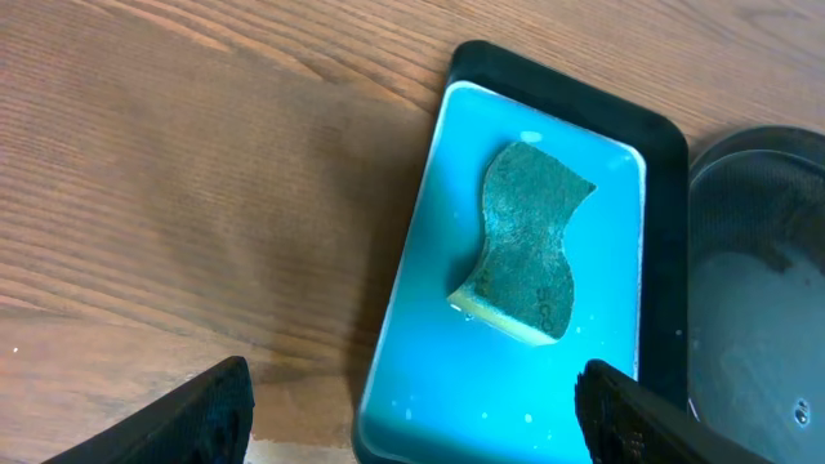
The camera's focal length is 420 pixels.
> how much further forward from fingertips to the green sponge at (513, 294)
Report lengths in inches. Just the number.
5.0
> sideways move needed to align with the green sponge (inches)? Just the number. Positive means right.
2.2
